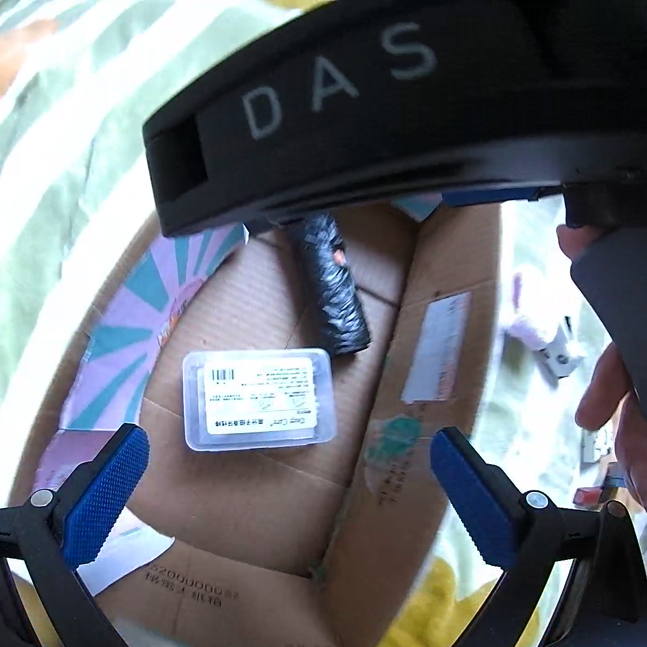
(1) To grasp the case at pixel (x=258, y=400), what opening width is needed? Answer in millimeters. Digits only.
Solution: 55
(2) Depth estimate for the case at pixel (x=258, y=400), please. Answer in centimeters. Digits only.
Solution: 18.3
